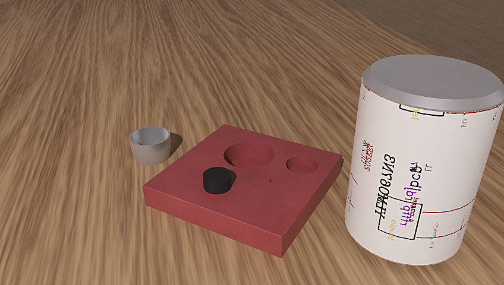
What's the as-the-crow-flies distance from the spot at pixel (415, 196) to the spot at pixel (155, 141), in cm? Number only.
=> 23
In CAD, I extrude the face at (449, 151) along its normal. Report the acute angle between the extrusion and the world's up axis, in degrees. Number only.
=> 90
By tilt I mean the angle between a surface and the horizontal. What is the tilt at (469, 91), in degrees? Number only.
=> 0
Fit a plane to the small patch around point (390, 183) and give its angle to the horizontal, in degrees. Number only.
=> 90
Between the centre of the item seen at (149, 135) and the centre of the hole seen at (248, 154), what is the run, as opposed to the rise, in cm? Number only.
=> 9
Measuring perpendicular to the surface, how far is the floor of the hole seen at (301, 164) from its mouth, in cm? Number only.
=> 1
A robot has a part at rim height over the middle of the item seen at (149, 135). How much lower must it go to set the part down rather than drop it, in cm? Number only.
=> 2
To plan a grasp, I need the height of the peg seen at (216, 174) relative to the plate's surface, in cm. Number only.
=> 1
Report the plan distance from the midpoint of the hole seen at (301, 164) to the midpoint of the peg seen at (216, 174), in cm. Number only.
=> 7
